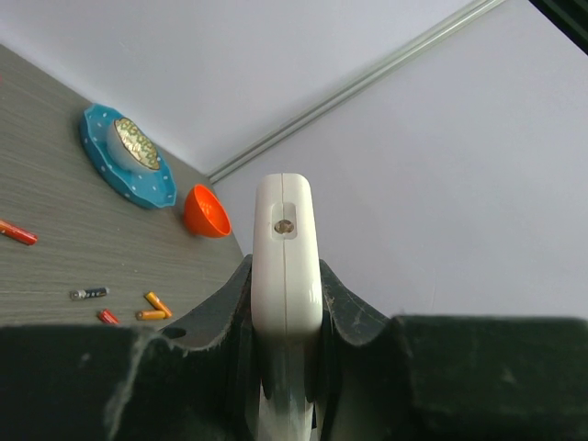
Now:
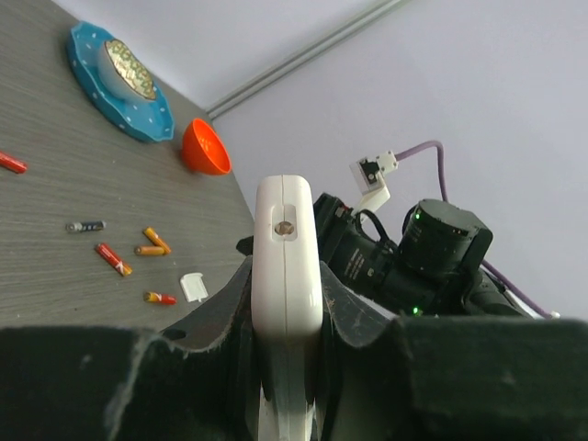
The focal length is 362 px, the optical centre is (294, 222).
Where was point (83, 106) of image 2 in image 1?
[91, 178]
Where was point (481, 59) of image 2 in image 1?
[463, 119]
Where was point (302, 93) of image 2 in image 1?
[298, 156]
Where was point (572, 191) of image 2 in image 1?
[566, 239]
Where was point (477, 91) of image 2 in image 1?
[462, 148]
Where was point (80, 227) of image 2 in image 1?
[84, 294]
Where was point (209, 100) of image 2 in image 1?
[210, 166]
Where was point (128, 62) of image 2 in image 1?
[134, 137]
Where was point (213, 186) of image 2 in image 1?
[214, 247]
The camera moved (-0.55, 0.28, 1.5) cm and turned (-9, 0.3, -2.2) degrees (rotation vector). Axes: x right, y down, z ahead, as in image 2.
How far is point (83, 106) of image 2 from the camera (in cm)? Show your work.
Match in image 1: (91, 178)
Lens distortion: small
Corrected for the turn = (91, 178) rotated by (9, -0.3, 2.2) degrees = (85, 110)
Parallax in y = 110 - 106 = 4 px, too small to triangulate
Depth ≈ 45.4 cm
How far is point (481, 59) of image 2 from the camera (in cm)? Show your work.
Match in image 1: (463, 119)
Lens distortion: small
Corrected for the turn = (463, 119) rotated by (9, -0.3, 2.2) degrees = (476, 62)
Parallax in x = 476 - 481 = -5 px, too small to triangulate
Depth ≈ 80.2 cm
